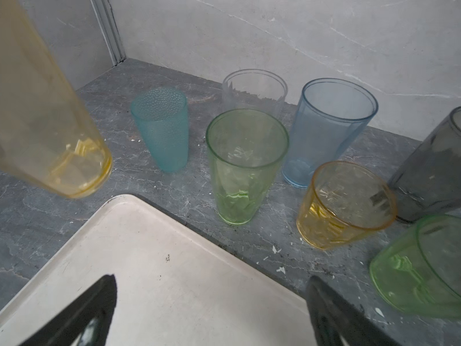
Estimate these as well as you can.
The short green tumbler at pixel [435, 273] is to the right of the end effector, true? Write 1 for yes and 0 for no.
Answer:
1
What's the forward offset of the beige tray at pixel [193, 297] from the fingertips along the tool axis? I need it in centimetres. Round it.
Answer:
8 cm
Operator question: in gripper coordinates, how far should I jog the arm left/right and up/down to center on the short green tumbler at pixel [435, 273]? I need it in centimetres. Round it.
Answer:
Right 19 cm and down 5 cm
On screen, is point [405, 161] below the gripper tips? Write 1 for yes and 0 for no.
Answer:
0
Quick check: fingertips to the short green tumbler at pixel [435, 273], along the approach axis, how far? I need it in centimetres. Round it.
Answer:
5 cm
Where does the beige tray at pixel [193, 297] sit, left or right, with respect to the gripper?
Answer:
Left
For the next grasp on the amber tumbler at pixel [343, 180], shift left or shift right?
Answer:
Right
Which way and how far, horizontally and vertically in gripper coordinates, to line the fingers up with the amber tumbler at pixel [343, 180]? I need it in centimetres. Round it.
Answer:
Right 16 cm and down 3 cm
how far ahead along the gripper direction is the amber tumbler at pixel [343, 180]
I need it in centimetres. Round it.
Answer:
16 cm
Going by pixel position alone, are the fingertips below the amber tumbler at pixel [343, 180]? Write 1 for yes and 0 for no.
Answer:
1
